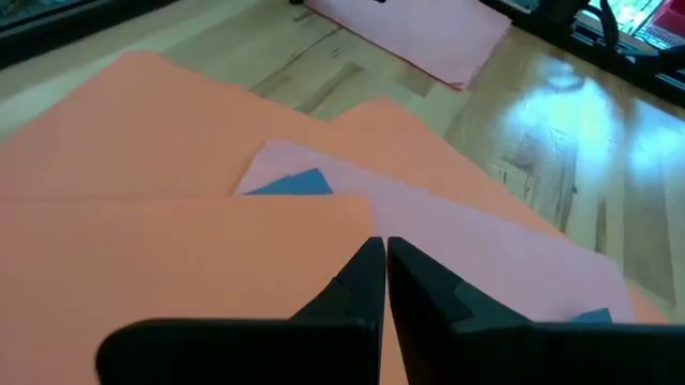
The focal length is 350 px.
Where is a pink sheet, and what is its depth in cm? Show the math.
Pixel: (503, 251)
Edge pixels: (256, 155), (634, 316)
Apparent size = √((634 - 256)² + (316 - 155)²) = 411 px
Physical size ≈ 31.0 cm
Distance = focal length · physical size / apparent size = 350 · 31.0 / 411 = 26.4 cm
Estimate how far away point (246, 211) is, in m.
0.234
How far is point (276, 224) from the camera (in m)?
0.234
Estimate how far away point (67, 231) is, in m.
0.200
